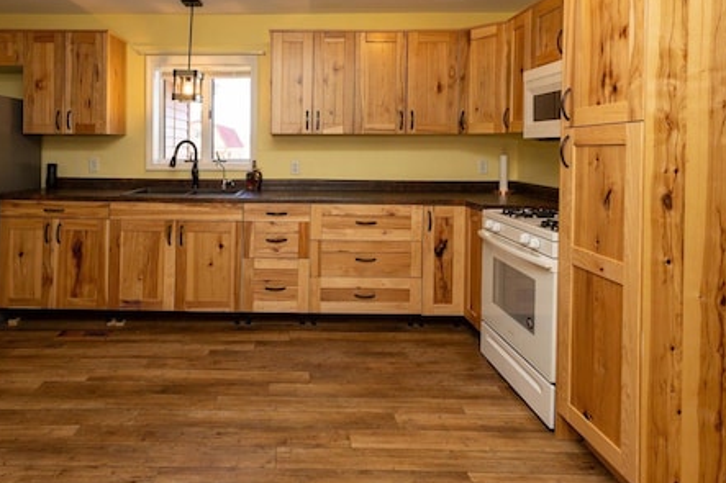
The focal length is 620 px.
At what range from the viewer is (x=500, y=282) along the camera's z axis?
342 cm

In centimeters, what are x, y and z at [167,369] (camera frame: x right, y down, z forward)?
(-106, 69, 334)

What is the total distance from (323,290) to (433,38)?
6.42 ft

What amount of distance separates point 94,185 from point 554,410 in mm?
3663

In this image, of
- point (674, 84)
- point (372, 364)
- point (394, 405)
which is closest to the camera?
point (674, 84)

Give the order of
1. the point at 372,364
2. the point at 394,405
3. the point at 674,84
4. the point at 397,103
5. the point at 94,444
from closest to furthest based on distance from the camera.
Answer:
1. the point at 674,84
2. the point at 94,444
3. the point at 394,405
4. the point at 372,364
5. the point at 397,103

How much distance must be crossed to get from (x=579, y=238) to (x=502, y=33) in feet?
7.62

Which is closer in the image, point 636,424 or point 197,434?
point 636,424

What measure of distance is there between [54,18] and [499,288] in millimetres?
3807

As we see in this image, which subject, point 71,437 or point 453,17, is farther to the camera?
point 453,17

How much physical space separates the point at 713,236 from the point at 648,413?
571 mm

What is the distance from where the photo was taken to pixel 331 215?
4.19m

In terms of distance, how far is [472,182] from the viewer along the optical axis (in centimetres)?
492

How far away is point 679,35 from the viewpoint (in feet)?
6.36

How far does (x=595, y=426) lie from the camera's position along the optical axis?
2358 mm

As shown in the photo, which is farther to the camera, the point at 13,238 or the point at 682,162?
the point at 13,238

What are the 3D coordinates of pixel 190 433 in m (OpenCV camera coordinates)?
(-0.72, 0.80, 2.58)

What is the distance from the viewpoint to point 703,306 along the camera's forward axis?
6.56 ft

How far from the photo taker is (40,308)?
13.3ft

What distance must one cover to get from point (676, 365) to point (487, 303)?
1669 mm

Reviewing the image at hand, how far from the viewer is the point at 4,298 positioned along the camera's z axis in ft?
13.2

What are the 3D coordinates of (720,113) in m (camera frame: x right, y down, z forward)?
(1.06, -0.39, 1.96)

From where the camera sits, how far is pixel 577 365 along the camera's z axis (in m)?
2.49
